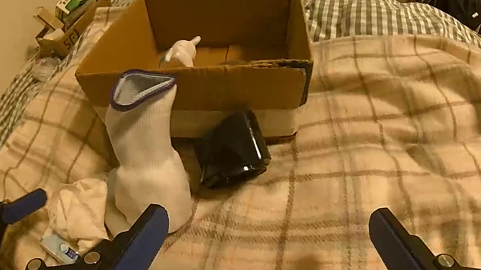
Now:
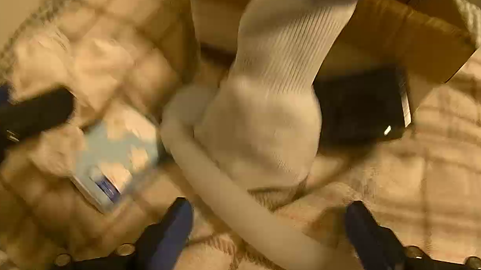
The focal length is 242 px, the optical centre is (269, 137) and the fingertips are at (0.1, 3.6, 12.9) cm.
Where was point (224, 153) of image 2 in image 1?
[131, 217]
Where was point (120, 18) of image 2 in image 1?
[55, 124]
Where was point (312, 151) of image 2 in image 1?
[183, 203]
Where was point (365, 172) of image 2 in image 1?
[223, 207]
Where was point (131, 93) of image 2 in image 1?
[78, 184]
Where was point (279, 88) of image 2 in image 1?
[139, 169]
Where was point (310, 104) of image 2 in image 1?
[165, 171]
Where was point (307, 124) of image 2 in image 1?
[166, 186]
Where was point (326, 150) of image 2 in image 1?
[208, 194]
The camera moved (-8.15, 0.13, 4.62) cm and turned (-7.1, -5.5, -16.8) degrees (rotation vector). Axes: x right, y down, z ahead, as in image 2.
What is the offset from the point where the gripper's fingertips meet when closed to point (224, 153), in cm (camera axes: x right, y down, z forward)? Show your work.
Same point in image 1: (131, 217)
Lens distortion: too large to triangulate
Depth: about 13.2 cm
Right of the camera = (x - centre x) * depth / focal length = (224 - 269) * 13.2 / 242 = -2.5 cm
Down from the camera = (y - centre y) * depth / focal length = (153 - 137) * 13.2 / 242 = 0.9 cm
Offset = (right, down, depth) - fingertips = (-2.5, 0.9, 13.2) - (0.1, 3.6, 12.9) = (-2.6, -2.7, 0.3) cm
Would closing now pinch that exact spot? no
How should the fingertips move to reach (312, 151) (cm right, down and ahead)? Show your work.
Same point in image 1: (183, 203)
Lens distortion: too large to triangulate
Depth: about 13.3 cm
Right of the camera = (x - centre x) * depth / focal length = (312 - 269) * 13.3 / 242 = 2.4 cm
Down from the camera = (y - centre y) * depth / focal length = (151 - 137) * 13.3 / 242 = 0.8 cm
Offset = (right, down, depth) - fingertips = (2.4, 0.8, 13.3) - (0.1, 3.6, 12.9) = (2.3, -2.8, 0.4) cm
Would closing now pinch that exact spot? no
